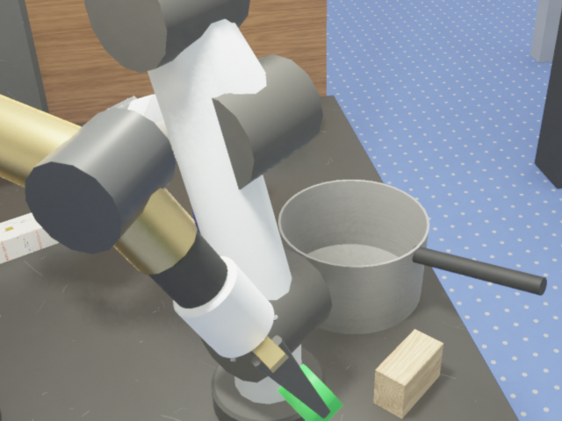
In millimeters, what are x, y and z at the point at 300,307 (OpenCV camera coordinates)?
(21, 103, 844)

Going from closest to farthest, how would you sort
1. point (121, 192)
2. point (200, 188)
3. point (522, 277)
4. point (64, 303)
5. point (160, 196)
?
1. point (121, 192)
2. point (160, 196)
3. point (200, 188)
4. point (522, 277)
5. point (64, 303)

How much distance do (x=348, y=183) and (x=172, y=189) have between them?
34.4 cm

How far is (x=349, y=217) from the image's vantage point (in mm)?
1166

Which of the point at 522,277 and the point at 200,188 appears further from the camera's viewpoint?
the point at 522,277

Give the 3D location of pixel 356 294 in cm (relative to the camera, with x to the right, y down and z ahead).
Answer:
(9.4, 10.5, 99.7)

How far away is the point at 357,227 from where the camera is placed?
1.18m

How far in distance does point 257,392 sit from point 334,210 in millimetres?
350

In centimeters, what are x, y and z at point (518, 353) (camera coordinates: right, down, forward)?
(57.4, 34.7, 190.2)

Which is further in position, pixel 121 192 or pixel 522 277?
pixel 522 277

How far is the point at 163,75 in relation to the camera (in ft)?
2.40

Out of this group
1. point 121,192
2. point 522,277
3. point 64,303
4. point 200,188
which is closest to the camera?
point 121,192

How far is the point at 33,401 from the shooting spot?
96.3 cm

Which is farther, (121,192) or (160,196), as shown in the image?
(160,196)

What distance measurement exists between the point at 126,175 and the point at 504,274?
562 mm

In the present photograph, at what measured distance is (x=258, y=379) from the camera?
84.2 centimetres

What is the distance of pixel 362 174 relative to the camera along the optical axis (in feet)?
4.46

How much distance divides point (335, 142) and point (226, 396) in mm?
659

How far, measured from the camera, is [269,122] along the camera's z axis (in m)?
0.75

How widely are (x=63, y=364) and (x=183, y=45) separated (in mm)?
495

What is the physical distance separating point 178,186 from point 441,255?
0.53 meters

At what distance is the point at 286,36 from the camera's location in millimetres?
1636

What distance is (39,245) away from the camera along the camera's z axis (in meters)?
1.21
